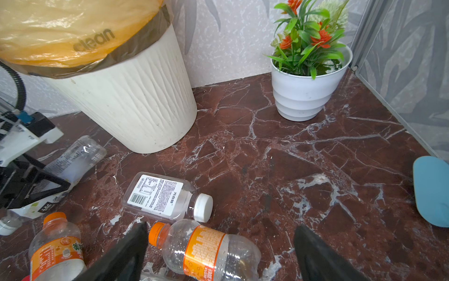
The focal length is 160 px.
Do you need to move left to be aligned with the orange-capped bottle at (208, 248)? Yes.
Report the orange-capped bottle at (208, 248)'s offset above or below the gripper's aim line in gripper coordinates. Down by 110 mm.
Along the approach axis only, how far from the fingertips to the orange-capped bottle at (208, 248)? 57 mm.
